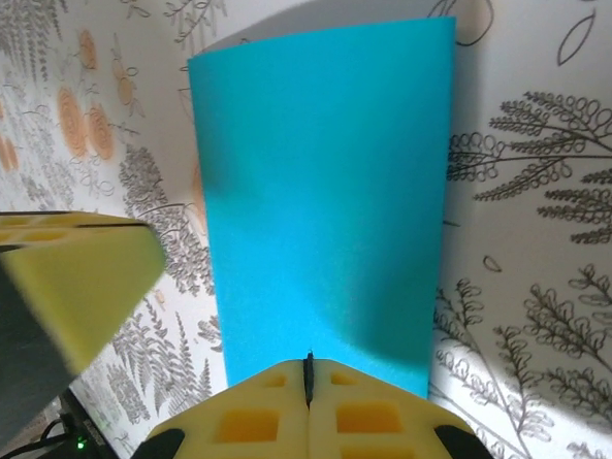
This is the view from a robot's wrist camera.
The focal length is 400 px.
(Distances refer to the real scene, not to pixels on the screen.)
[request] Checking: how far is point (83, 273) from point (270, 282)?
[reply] around 5.6 cm
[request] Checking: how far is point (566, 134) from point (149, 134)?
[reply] around 15.4 cm
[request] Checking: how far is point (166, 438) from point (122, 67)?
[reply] around 16.2 cm
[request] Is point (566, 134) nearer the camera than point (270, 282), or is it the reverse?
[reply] point (566, 134)
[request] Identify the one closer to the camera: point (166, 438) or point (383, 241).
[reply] point (166, 438)
